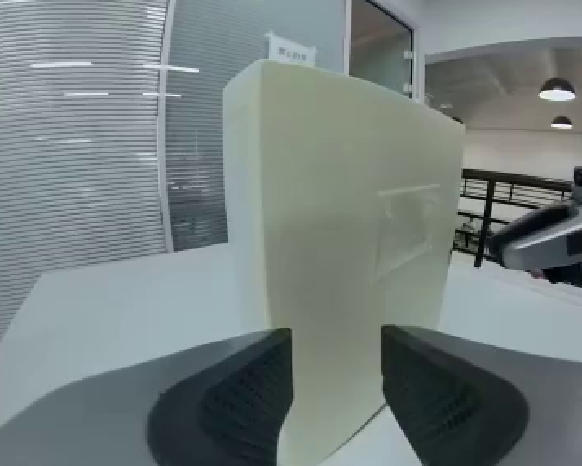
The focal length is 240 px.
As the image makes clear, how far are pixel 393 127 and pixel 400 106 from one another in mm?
14

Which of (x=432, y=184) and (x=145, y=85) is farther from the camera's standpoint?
(x=145, y=85)

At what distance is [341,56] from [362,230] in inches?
68.33

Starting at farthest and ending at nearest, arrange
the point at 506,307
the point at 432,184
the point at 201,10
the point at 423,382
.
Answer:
the point at 201,10 > the point at 506,307 > the point at 432,184 > the point at 423,382

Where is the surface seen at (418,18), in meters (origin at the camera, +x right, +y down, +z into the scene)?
(1.131, -2.061, 1.627)

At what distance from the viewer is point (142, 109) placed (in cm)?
95.9

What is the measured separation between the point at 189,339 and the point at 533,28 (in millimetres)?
2826

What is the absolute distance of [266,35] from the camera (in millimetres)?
1114

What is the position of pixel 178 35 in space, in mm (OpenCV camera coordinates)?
(-566, -893, 920)

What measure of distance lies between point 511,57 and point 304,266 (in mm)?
3725

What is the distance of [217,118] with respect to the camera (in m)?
1.140

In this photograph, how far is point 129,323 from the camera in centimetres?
41.3

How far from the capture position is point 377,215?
134mm

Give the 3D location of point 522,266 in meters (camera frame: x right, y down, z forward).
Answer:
(0.207, 0.036, 0.164)

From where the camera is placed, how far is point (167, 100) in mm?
999

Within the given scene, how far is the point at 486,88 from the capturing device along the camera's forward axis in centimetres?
247.4

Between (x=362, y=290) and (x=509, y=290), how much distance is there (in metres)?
0.542

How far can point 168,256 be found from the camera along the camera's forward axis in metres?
0.720

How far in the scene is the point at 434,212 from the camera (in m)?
0.170

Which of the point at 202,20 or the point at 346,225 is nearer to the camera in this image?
the point at 346,225

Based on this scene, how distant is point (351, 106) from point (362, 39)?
7.042 ft

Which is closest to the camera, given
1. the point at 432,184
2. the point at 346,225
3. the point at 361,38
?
the point at 346,225
